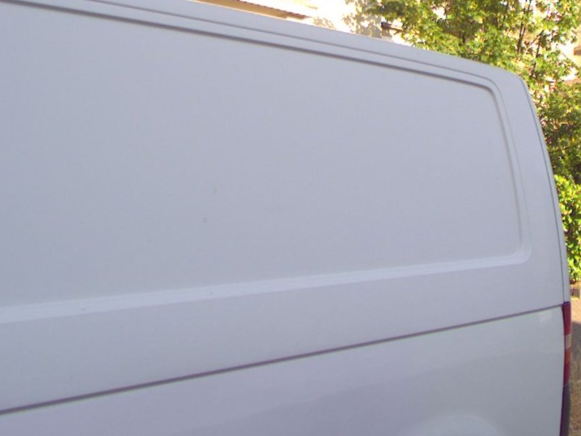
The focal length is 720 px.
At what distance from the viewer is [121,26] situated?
1.52 meters

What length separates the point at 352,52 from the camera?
191cm

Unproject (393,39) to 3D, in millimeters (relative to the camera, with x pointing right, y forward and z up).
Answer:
(283, 1953, 469)

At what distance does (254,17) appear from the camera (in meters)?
1.85

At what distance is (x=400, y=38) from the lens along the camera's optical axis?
2.13 meters

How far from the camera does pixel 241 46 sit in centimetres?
173

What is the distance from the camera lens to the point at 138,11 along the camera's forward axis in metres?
1.69

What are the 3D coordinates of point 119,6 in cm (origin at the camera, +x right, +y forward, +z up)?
(-35, 157, 43)

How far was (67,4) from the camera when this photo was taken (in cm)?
150

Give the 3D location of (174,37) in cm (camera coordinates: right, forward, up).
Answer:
(-26, 172, 40)

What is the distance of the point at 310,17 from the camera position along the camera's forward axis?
6.00ft

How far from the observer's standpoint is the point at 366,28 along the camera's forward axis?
205 centimetres
